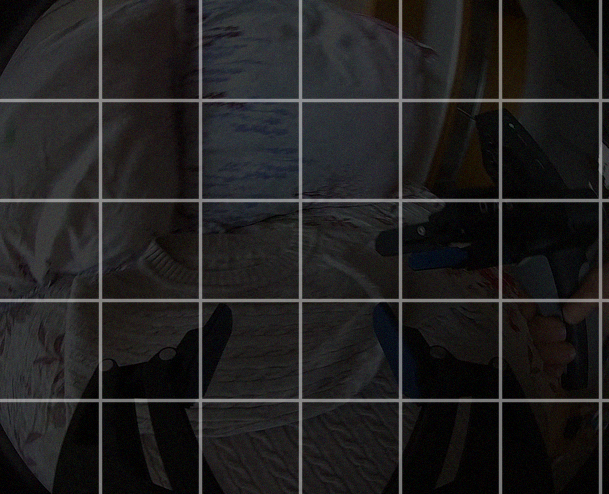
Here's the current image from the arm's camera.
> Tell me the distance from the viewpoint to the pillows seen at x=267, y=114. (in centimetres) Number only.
23.3
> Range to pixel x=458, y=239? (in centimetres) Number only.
11.1
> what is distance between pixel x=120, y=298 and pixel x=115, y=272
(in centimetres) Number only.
4.3
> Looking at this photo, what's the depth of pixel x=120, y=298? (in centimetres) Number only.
18.5
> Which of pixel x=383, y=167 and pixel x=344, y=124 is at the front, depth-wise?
pixel x=344, y=124
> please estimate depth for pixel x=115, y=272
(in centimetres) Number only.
20.7
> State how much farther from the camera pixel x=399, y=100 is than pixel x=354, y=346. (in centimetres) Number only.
9.1
